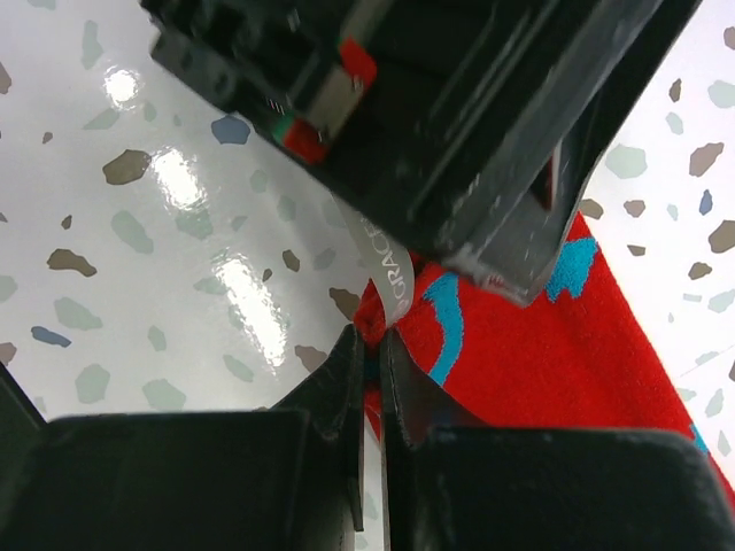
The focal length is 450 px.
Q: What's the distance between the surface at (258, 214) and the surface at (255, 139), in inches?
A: 1.2 inches
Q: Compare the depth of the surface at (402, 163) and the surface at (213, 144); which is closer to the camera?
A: the surface at (402, 163)
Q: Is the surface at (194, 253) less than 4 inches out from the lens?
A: no
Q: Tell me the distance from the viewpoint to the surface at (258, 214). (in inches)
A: 7.7 inches
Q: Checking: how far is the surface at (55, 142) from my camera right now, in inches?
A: 7.2 inches
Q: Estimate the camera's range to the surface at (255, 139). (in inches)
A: 7.5 inches
